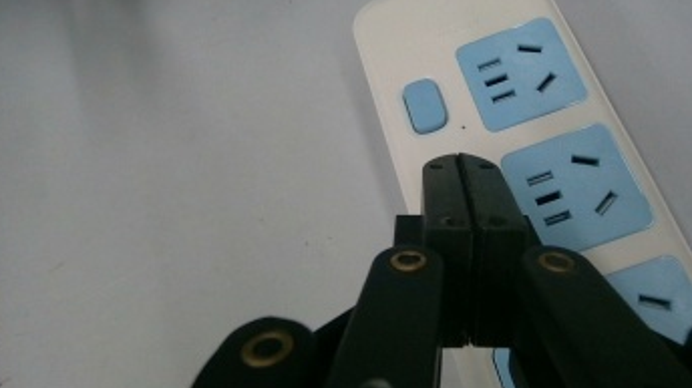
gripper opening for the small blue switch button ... 0.012 metres
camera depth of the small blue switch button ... 0.144 metres
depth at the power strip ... 0.141 metres
